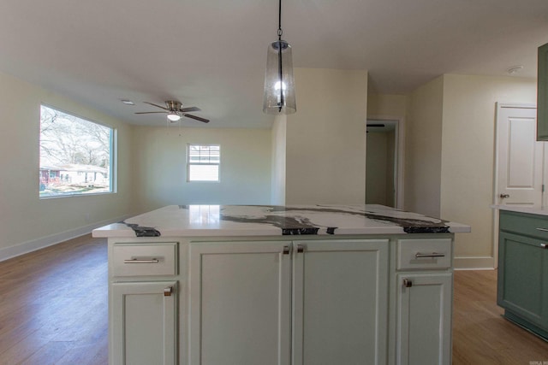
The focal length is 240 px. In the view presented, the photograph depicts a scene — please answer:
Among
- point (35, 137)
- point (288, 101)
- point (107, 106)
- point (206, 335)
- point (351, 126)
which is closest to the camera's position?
point (206, 335)

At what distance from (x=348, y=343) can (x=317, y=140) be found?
2.18 metres

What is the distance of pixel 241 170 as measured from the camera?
639 centimetres

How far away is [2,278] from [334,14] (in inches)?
164

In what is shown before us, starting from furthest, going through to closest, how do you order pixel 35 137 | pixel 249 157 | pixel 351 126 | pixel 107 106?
pixel 249 157
pixel 107 106
pixel 35 137
pixel 351 126

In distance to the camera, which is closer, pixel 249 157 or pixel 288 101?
pixel 288 101

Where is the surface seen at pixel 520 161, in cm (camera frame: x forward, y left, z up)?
(299, -307, 26)

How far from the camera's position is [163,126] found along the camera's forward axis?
6.17m

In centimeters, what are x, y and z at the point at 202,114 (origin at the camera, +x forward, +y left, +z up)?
(508, 152, 144)

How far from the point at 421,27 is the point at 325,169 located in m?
1.59

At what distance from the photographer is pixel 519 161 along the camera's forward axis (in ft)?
9.80

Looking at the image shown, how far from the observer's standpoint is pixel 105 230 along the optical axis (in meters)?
1.01

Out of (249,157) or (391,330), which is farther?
(249,157)

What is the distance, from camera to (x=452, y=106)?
2988 mm

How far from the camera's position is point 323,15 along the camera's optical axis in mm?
1938

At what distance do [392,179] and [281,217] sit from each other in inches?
204

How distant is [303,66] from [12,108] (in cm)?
385

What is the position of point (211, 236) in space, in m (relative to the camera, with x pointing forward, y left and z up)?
(1.07, 0.28, -0.24)

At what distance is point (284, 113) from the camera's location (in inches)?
63.9

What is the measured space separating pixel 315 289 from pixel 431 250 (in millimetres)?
591

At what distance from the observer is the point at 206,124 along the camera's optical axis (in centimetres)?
598

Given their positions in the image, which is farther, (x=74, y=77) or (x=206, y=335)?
(x=74, y=77)

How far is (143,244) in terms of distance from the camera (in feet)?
3.42
